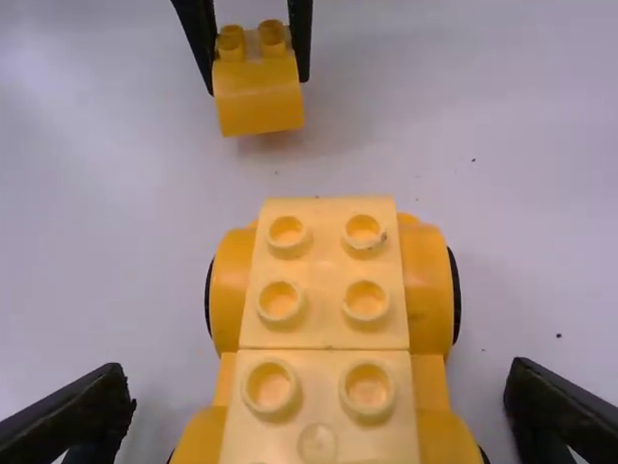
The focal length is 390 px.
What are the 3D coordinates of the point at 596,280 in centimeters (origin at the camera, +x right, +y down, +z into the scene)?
(8.7, 1.5, 11.6)

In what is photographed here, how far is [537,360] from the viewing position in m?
0.10

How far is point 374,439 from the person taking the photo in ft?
0.20

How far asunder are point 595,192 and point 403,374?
114 millimetres

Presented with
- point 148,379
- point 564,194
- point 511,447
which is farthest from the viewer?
point 564,194

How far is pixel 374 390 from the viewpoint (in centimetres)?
6.7

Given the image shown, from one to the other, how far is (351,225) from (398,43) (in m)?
0.16

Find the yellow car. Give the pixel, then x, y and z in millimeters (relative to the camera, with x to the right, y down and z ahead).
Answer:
(329,330), at (4, 19, 74)

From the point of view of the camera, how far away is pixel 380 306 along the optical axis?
7.6 centimetres

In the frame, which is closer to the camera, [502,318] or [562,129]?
[502,318]

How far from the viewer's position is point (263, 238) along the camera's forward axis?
0.290 feet

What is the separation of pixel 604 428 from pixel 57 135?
229 mm

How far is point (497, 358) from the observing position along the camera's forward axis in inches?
4.16

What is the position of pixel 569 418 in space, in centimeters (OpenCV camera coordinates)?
(4.8, 3.4, 7.0)

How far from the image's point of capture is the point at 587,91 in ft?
0.55

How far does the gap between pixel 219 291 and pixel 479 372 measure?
7.2cm

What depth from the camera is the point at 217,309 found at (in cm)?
9.1

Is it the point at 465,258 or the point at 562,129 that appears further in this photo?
the point at 562,129
